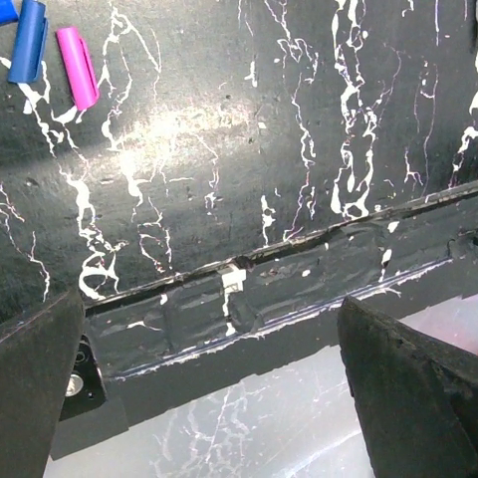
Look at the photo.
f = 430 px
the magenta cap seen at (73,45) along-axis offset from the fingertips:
14.5cm.
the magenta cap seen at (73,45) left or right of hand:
Left.
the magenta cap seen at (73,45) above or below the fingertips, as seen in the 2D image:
Above.
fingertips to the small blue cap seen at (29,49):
16.7cm.
